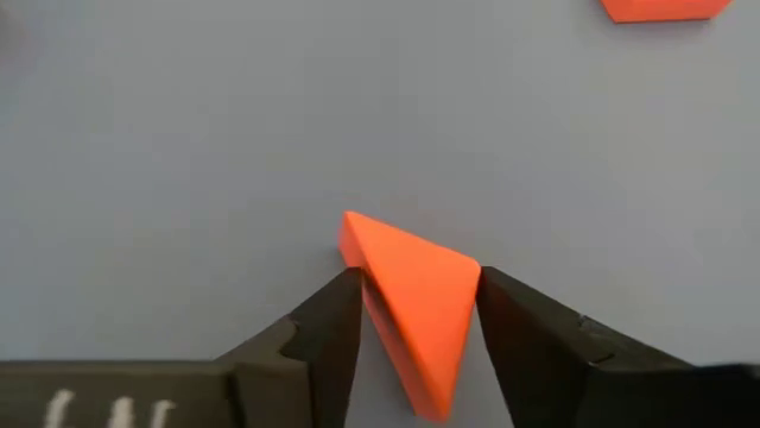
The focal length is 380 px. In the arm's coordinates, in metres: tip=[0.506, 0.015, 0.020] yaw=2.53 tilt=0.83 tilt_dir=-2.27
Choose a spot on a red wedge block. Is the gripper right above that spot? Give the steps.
Red wedge block: pixel (415, 303)
Spot straight below the gripper: (418, 280)
Error right in the image: about -0.003 m
Error up in the image: about -0.010 m
Image right, in the arm's axes = (cos(yaw), sin(yaw)) = (cos(2.53), sin(2.53)) = (-0.819, 0.574)
Image up, in the arm's axes = (-sin(yaw), cos(yaw)) = (-0.574, -0.819)
Move = error right * image right + error up * image up = -0.003 * (-0.819, 0.574) + (-0.010) * (-0.574, -0.819) = (0.008, 0.006) m
Goal = tip + move = (0.506, 0.015) + (0.008, 0.006) = (0.514, 0.021) m
Length of the move = sqrt(0.008^2 + 0.006^2) = 0.010 m
Lined up (within 0.02 m)? 0.010 < 0.02, so yes
